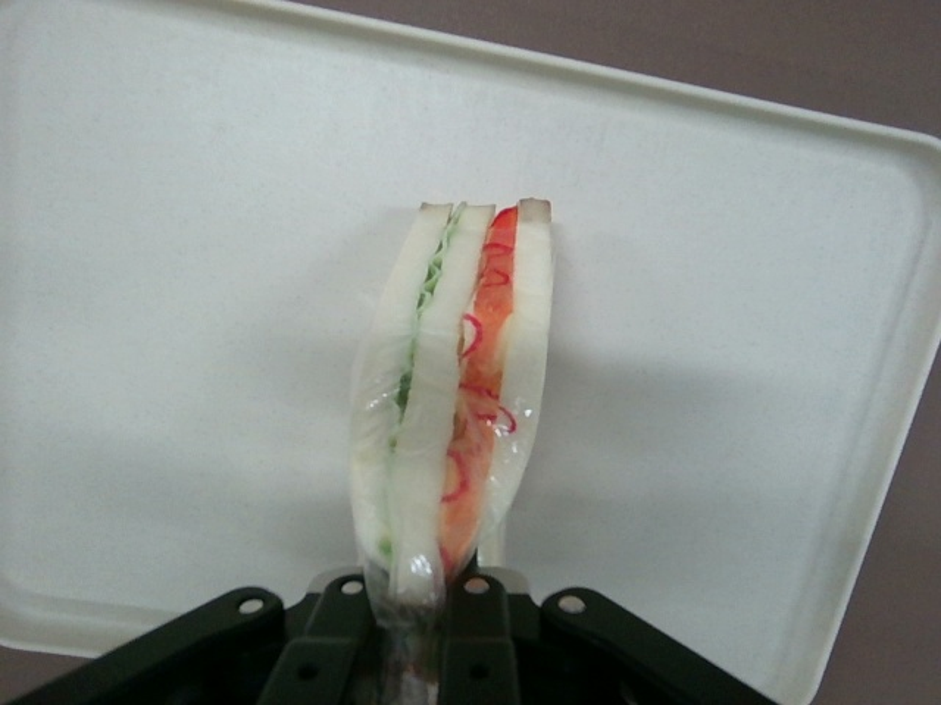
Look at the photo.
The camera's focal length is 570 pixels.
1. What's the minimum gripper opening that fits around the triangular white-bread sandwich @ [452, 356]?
Looks like 4.8 centimetres.
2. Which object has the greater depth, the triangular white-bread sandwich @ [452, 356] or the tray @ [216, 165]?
The tray.
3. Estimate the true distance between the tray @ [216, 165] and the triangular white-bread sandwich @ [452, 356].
My estimate is 12.9 centimetres.
